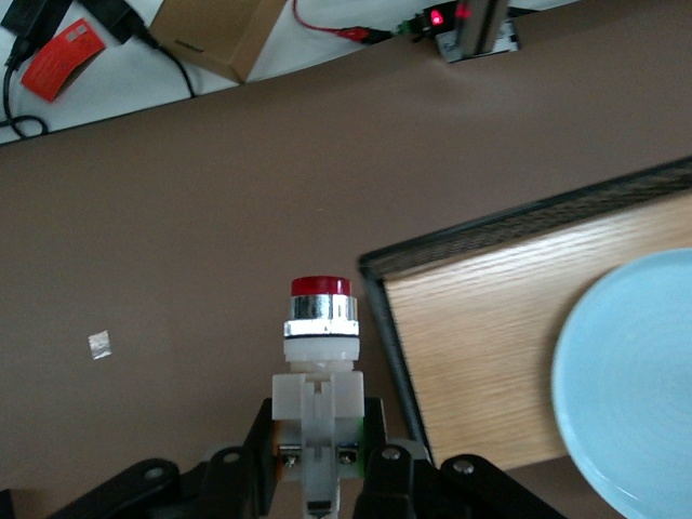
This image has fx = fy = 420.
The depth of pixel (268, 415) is 14.5 cm.
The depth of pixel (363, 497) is 9.1 cm.
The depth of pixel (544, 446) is 28.4 cm.
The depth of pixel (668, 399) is 26.9 cm.
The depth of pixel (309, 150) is 49.7 cm.
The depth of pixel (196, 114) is 52.0 cm.
